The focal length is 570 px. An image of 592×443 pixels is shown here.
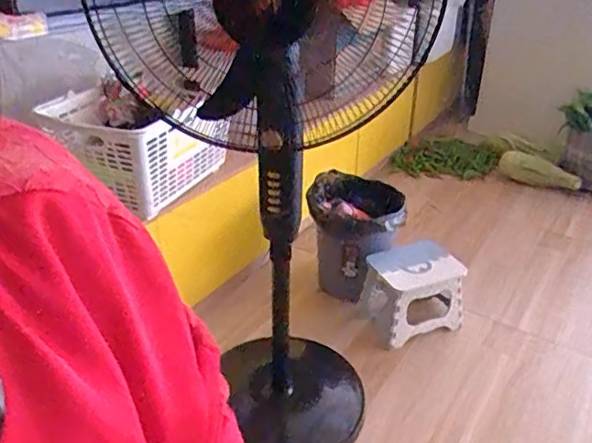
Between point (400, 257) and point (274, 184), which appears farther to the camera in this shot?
point (400, 257)

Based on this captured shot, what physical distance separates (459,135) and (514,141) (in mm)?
224

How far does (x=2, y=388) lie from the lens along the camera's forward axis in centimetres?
21.5

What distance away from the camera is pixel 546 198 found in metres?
1.994

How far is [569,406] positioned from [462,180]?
0.974 metres

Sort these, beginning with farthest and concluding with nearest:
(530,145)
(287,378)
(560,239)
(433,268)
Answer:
(530,145) > (560,239) > (433,268) > (287,378)

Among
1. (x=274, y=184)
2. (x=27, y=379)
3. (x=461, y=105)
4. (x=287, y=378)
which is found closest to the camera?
(x=27, y=379)

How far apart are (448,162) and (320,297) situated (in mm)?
928

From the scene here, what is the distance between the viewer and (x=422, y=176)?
2.190m

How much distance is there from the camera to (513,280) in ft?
6.013

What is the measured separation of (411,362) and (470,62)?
4.909 ft

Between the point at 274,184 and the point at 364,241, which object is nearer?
the point at 274,184

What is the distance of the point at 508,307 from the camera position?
1805mm

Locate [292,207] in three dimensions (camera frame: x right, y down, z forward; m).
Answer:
(-0.006, -0.025, 1.016)

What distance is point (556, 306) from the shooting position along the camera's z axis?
171.9 cm

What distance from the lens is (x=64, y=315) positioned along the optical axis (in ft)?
0.774

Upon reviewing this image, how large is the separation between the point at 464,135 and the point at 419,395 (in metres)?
1.279

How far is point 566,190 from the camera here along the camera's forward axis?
1.944 metres

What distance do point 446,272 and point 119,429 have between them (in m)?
1.263

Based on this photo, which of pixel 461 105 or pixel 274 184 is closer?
pixel 274 184

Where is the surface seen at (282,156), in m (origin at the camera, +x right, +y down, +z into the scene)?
(-0.023, -0.110, 0.963)

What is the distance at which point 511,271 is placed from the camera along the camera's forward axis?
6.065ft

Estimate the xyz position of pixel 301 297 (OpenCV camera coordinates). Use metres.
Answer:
(0.017, 0.214, 1.587)
